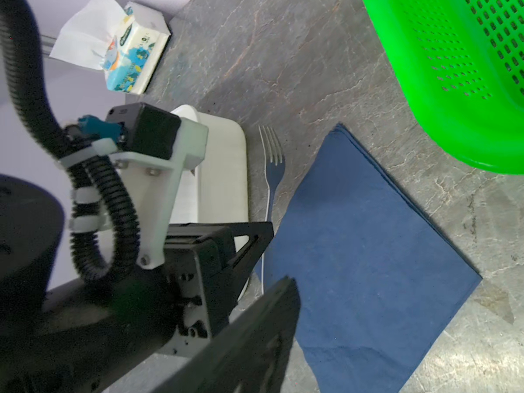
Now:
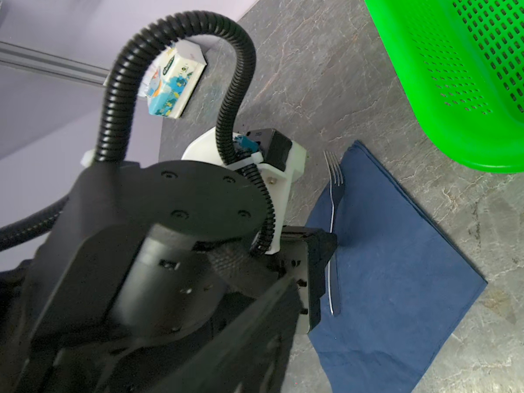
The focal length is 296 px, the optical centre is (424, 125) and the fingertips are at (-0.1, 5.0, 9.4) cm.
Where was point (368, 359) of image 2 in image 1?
[355, 355]
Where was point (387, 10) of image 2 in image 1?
out of view
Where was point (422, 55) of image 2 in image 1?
[415, 30]
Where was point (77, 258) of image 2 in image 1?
out of view
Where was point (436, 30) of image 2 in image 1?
[429, 0]
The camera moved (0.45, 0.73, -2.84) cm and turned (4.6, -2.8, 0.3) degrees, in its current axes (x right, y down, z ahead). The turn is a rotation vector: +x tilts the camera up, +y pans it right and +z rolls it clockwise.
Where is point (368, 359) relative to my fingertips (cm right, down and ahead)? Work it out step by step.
Same point in image 1: (355, 355)
Lens distortion: small
Without the rotation = (355, 355) rotated by (-4.6, 2.8, -0.3) degrees = (367, 393)
Disparity in y = 393 − 359 = 34 px
Pixels from centre = 393 − 125 = 268 px
Depth = (focal length × move down − pixels from centre × move ahead) ÷ disparity = (296 × 0.73 − 268 × (-2.84)) ÷ 34 = (216.08 − (-761.12)) ÷ 34 = 977.2 ÷ 34 = 28.7 cm
Right of the camera ≈ -5.4 cm
Down from the camera ≈ 21.3 cm
Offset = (right, down, depth) − fingertips = (-5.4, 21.3, 28.7) − (-0.1, 5.0, 9.4) = (-5.3, 16.3, 19.3) cm
Between the fingers? no
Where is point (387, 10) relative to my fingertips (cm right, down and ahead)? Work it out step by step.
Same point in image 1: out of view, so can't triangulate
Estimated depth ≈ 22.8 cm
Right of the camera ≈ -2.9 cm
Down from the camera ≈ -8.3 cm
Offset = (right, down, depth) − fingertips = (-2.9, -8.3, 22.8) − (-0.1, 5.0, 9.4) = (-2.8, -13.3, 13.4) cm
Between the fingers? no
